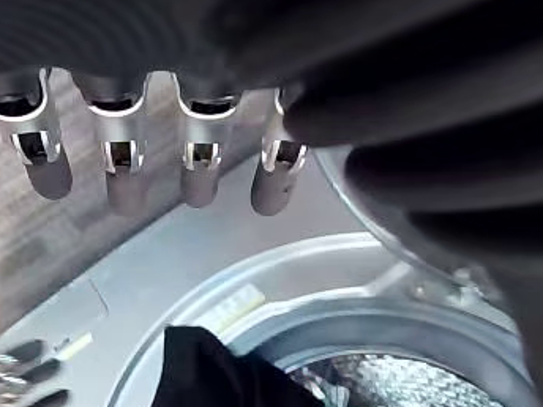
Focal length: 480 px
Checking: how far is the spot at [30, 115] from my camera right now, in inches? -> 5
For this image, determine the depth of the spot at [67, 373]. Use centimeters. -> 51
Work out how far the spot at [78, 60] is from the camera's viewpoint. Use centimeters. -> 9
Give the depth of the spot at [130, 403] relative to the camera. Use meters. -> 0.47
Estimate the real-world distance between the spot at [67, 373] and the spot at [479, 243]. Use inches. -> 21
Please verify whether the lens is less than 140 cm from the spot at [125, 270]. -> yes
